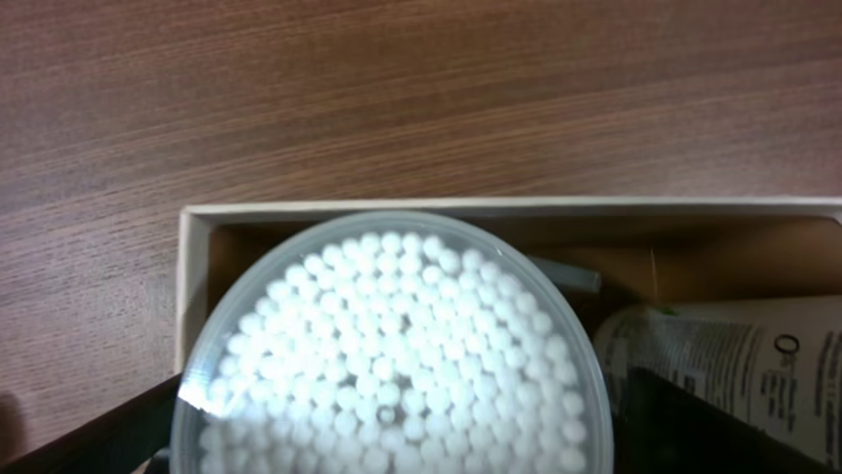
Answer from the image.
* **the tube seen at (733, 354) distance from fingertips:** 3in
